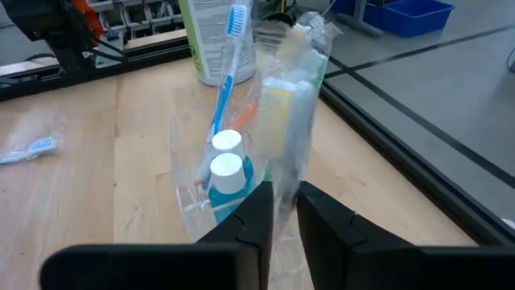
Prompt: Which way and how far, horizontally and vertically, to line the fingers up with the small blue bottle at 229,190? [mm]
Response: Move the gripper 30 millimetres to the left and 36 millimetres down.

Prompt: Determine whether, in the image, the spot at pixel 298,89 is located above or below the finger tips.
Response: In the image, the spot at pixel 298,89 is above the finger tips.

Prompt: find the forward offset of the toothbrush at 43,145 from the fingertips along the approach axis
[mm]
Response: Still 228 millimetres.

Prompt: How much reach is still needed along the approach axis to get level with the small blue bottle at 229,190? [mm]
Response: That'd be 62 millimetres.

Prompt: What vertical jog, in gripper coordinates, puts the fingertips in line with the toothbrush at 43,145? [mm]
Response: The up/down offset of the toothbrush at 43,145 from the tool axis, in the gripper frame, is 65 millimetres down.

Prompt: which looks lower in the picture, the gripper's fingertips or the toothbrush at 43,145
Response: The gripper's fingertips are lower in the picture.

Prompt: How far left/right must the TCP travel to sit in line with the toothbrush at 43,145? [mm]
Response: That's 299 millimetres to the left.

